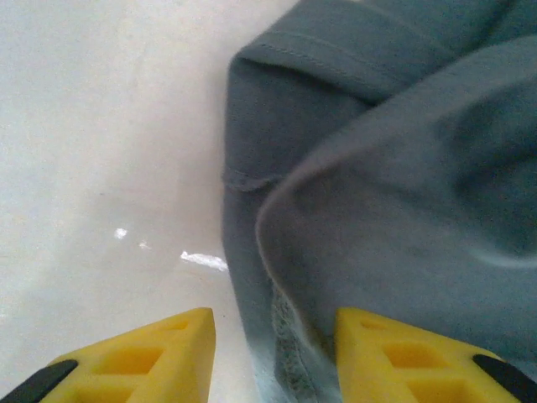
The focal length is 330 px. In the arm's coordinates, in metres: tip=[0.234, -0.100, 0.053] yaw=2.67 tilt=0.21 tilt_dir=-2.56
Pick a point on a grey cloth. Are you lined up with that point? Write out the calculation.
Grey cloth: at (381, 168)
Spot straight below the gripper: (266, 280)
Gap right in the picture ≈ 0.035 m
Gap up in the picture ≈ 0.041 m
Picture right, in the arm's axes = (cos(yaw), sin(yaw)) = (cos(2.67), sin(2.67)) = (-0.891, 0.454)
Picture up, in the arm's axes = (-sin(yaw), cos(yaw)) = (-0.454, -0.891)
Move = gap right × picture right + gap up × picture up = 0.035 × (-0.891, 0.454) + 0.041 × (-0.454, -0.891) = (-0.050, -0.021) m
Goal = tip + move = (0.234, -0.100) + (-0.050, -0.021) = (0.184, -0.121) m
Length of the move = √((-0.050)² + (-0.021)²) = 0.054 m
Lined up (within 0.02 m)? 0.054 ≥ 0.02, so no
